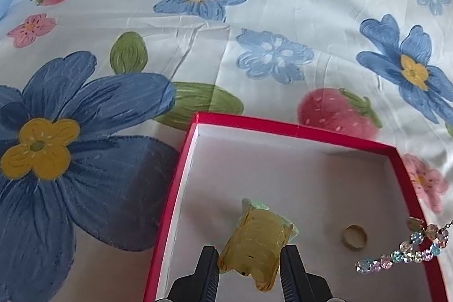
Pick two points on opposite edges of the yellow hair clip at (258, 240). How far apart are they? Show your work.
True size ≈ 3.3 cm
Endpoints: (243, 275), (272, 212)
Size in the image = √((272 − 243)² + (275 − 212)²) = 69 px
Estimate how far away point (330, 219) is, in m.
0.227
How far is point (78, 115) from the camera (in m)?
0.222
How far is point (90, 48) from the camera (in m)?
0.272
